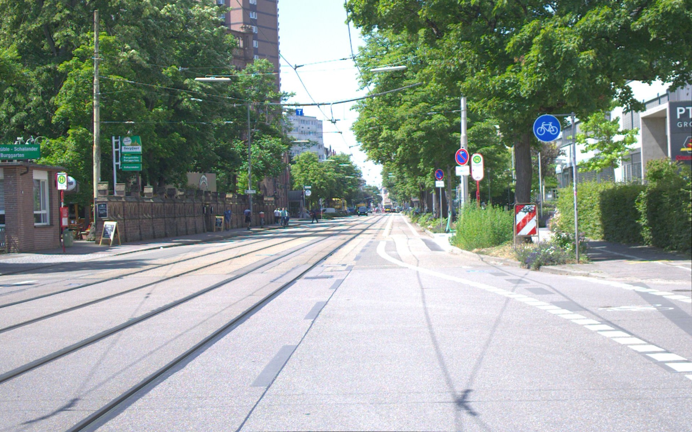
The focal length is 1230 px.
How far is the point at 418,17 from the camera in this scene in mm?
36516

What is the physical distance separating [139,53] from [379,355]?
5542 cm

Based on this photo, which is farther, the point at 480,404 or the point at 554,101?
the point at 554,101

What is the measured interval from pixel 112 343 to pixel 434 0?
2282 cm

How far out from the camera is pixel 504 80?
27653 mm

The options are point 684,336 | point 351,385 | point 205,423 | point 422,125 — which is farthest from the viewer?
point 422,125

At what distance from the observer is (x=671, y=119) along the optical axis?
60370 mm

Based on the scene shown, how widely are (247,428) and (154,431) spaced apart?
0.66 m

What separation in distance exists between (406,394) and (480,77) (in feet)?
60.4

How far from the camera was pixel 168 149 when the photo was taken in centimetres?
7553

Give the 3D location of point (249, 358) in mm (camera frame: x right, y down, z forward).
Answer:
(-952, 1472, 12444)

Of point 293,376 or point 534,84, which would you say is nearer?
point 293,376

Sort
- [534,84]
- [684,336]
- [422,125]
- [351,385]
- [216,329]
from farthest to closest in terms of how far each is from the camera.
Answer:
1. [422,125]
2. [534,84]
3. [216,329]
4. [684,336]
5. [351,385]

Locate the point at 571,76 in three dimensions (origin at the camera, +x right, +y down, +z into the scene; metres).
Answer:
(4.81, -2.84, 26.05)

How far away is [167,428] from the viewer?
8.46m

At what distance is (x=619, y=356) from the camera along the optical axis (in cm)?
1169

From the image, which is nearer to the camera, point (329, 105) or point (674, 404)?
point (674, 404)

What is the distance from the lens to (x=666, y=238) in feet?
106

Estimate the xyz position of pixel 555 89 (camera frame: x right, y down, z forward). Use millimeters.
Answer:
(4529, -2598, 26415)

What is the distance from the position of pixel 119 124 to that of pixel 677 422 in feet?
204

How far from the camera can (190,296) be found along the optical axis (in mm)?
22258

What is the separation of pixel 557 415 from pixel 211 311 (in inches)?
412

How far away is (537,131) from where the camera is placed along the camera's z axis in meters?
31.9
